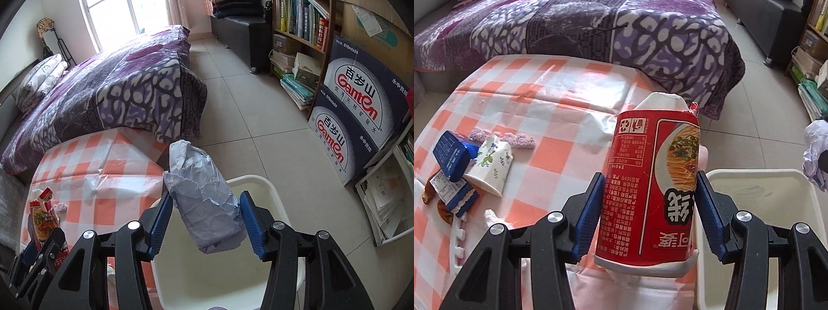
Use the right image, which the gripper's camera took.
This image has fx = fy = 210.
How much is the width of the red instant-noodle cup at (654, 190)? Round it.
5 cm.
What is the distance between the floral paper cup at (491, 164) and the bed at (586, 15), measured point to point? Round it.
41 cm.
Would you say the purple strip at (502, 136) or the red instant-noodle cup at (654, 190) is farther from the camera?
The purple strip.
